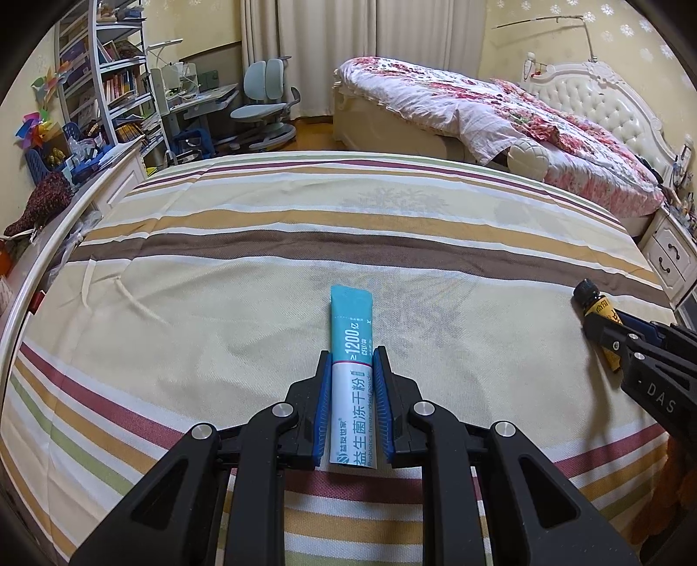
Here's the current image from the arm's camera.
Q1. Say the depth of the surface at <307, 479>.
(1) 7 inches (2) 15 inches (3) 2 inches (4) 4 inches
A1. (4)

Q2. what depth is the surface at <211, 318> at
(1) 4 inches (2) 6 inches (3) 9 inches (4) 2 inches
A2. (2)

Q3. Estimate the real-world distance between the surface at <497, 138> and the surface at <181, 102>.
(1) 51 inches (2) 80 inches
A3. (2)

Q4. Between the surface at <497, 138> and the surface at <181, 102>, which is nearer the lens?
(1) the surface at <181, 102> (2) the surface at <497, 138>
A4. (2)

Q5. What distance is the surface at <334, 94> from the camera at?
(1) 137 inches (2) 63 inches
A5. (2)

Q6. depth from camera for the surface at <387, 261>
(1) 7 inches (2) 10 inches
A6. (1)

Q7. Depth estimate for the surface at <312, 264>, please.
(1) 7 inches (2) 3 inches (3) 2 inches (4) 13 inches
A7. (1)

